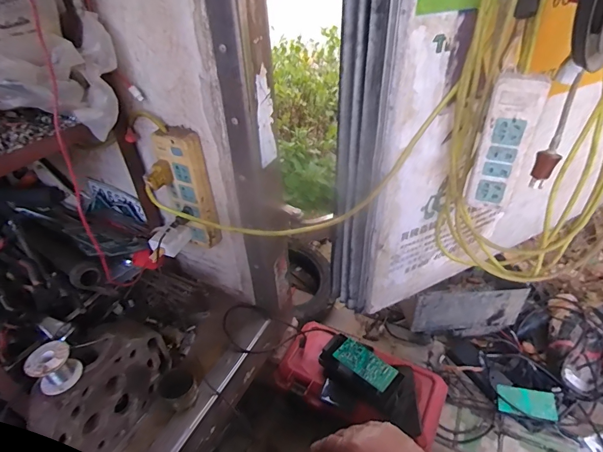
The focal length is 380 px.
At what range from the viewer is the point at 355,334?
3.787ft

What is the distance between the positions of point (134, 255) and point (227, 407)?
349mm

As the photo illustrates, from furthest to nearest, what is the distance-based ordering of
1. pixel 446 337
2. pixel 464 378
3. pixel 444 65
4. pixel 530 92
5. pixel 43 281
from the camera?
pixel 446 337 → pixel 464 378 → pixel 43 281 → pixel 444 65 → pixel 530 92

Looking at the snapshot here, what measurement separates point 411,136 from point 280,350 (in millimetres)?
589

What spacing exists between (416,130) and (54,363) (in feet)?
1.99

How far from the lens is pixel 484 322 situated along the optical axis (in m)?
1.10

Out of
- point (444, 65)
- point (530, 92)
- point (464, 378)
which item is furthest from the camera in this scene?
point (464, 378)

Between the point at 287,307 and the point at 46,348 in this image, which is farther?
the point at 287,307

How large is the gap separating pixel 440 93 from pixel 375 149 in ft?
0.39

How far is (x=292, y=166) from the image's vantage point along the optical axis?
1058 mm

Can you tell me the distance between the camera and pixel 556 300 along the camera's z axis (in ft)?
3.53

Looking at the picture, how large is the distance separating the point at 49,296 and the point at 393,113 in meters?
0.72

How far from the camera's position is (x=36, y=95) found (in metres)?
0.49

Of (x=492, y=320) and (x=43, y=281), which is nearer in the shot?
(x=43, y=281)

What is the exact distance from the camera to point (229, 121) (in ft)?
1.86

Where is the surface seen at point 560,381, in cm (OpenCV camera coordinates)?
(66.5, 40.0, 97.3)

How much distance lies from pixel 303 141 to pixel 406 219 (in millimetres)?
545

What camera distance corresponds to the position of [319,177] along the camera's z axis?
1000mm

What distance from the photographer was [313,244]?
1423 millimetres

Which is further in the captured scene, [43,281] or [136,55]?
[43,281]

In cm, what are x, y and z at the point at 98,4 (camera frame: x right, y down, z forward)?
(-30.0, -32.7, 55.9)

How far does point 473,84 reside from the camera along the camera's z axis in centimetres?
52.0

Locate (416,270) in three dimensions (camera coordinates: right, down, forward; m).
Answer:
(0.234, 0.090, 0.775)
